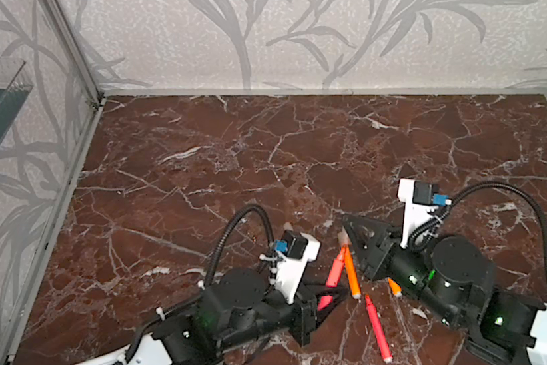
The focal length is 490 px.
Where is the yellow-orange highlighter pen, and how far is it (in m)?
(354, 285), 0.907 m
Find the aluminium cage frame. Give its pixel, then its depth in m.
(90, 84), 1.226 m
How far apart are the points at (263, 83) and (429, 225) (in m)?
0.726
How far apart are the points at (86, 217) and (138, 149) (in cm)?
18.8
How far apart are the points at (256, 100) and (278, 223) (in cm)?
35.8
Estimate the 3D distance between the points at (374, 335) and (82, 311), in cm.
52.9
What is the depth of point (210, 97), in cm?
124.2
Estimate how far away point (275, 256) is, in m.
0.673
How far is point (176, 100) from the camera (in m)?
1.230
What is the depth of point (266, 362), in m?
0.836
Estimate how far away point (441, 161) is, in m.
1.109
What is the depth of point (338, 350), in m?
0.845
